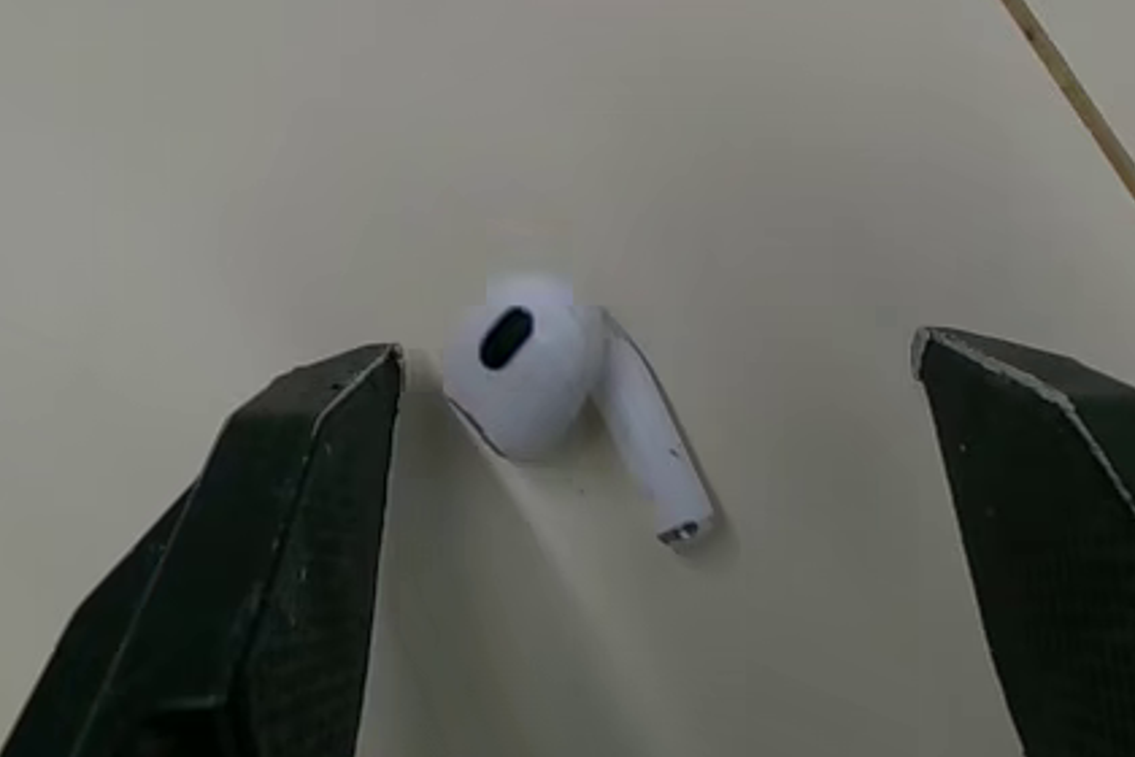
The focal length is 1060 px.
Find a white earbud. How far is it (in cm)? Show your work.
Pixel: (528, 355)
Edge pixels: (462, 322), (705, 484)
Span in pixels = √((705 - 462)² + (484 - 322)²) = 292 px
True span ≈ 2.8 cm
Distance = focal length × true span / span in pixels = 1060 × 2.8 / 292 = 10.2 cm
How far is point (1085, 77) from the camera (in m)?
0.12
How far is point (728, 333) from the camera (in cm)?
10.9
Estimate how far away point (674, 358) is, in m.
0.11
